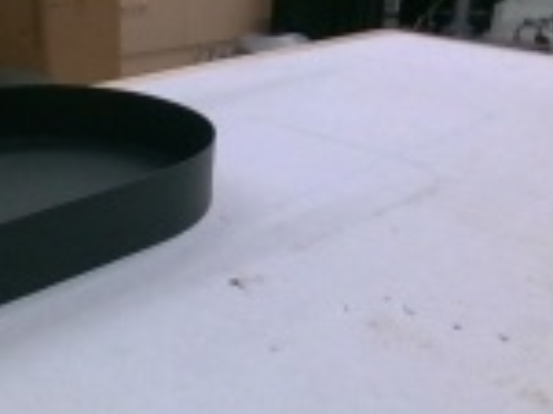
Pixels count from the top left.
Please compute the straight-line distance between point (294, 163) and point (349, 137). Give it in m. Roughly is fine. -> roughly 0.06 metres
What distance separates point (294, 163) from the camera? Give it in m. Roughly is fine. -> roughly 0.41 metres
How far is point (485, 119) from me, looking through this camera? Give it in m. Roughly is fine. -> roughly 0.51 metres
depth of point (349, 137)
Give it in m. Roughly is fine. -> roughly 0.46 metres
